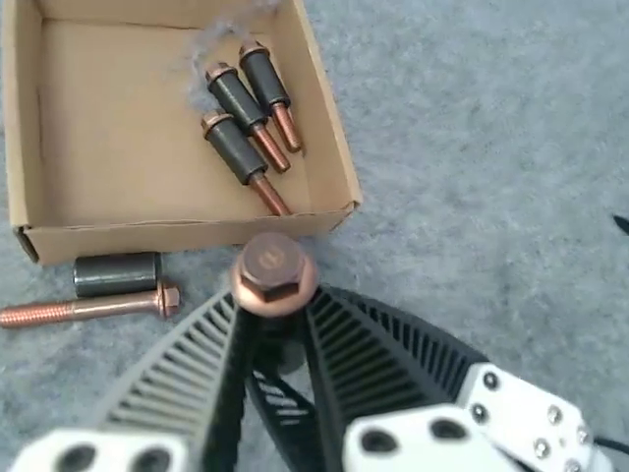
[request] Along the image's horizontal, which way should someone push the loose sleeve at pixel (117, 274) to move it toward the copper bolt at pixel (272, 268), right or left?
[reply] Right.
[request] Would it be wrong to deny that the loose sleeve at pixel (117, 274) is to the left of the copper bolt at pixel (272, 268), from the camera's perspective?
[reply] Yes.
